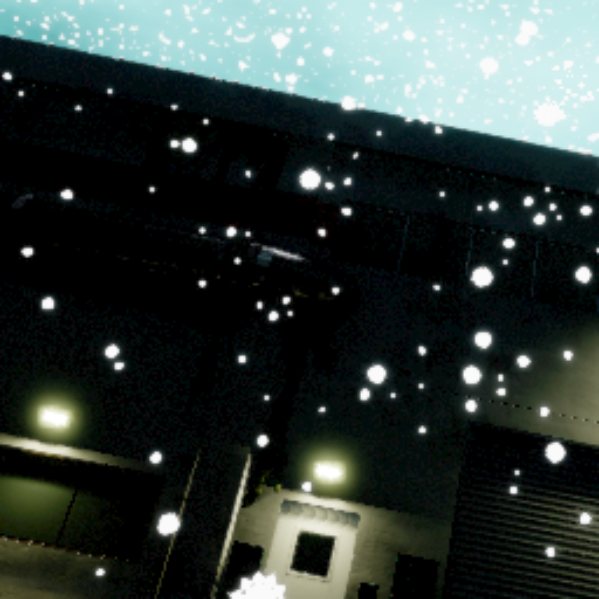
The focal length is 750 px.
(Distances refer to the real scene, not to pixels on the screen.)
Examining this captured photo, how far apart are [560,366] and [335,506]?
5287 mm

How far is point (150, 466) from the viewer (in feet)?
51.3

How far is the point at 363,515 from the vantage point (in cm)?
1509

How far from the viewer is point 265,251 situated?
604 inches

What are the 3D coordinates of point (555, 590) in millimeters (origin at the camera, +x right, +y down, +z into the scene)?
(4971, 5428, 14745)

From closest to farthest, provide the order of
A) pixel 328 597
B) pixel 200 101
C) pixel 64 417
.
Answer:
pixel 328 597 < pixel 64 417 < pixel 200 101

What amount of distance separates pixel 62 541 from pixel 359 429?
18.5 ft

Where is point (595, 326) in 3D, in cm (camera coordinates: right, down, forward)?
(644, 59, 1568)

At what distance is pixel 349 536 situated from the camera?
594 inches

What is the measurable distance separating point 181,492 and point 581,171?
423 inches

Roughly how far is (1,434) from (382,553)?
7510 mm

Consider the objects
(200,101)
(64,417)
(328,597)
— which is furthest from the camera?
(200,101)

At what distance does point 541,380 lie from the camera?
1548cm

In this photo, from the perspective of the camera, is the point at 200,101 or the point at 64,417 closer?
the point at 64,417

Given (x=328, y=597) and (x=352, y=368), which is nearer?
(x=328, y=597)

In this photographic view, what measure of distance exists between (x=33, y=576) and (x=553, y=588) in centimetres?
939

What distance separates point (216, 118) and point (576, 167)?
846 centimetres

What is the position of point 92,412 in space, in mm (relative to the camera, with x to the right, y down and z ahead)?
(-3776, 2009, 16001)

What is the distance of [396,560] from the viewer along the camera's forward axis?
14680 mm

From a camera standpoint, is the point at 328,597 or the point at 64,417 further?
the point at 64,417

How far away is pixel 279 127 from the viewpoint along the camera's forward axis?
17180 millimetres

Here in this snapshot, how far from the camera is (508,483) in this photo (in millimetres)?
15305

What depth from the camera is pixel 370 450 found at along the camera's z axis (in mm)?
15395
